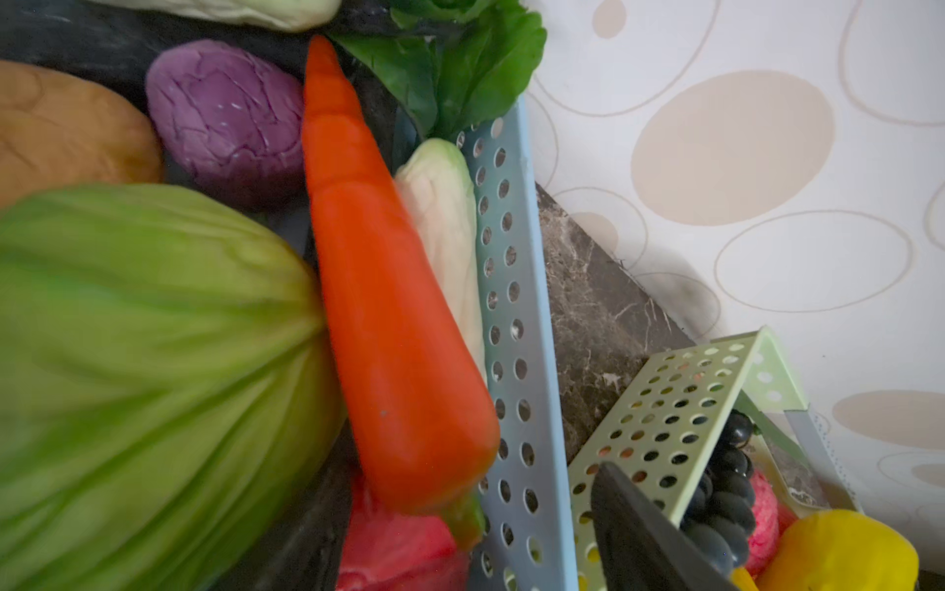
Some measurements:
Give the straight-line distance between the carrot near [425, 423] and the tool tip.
0.026 m
